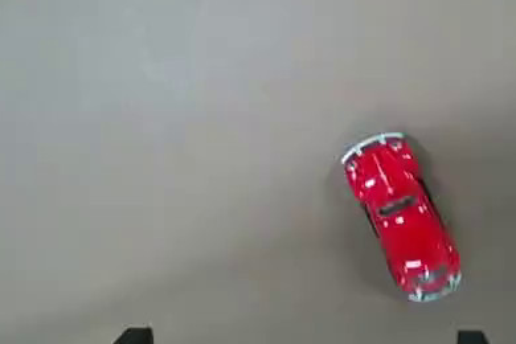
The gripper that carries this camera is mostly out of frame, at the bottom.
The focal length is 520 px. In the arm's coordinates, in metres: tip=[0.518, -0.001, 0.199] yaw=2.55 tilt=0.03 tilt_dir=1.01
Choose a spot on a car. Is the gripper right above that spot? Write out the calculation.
Car: at (402, 216)
Spot straight below the gripper: (328, 198)
Gap right in the picture ≈ 0.047 m
Gap up in the picture ≈ -0.003 m
Picture right, in the arm's axes = (cos(yaw), sin(yaw)) = (cos(2.55), sin(2.55)) = (-0.830, 0.558)
Picture up, in the arm's axes = (-sin(yaw), cos(yaw)) = (-0.558, -0.830)
Move = gap right × picture right + gap up × picture up = 0.047 × (-0.830, 0.558) + (-0.003) × (-0.558, -0.830) = (-0.037, 0.029) m
New position = tip + move = (0.518, -0.001) + (-0.037, 0.029) = (0.481, 0.028) m
Distance to move = √((-0.037)² + 0.029²) = 0.047 m
Lined up (within 0.02 m)? 0.047 ≥ 0.02, so no
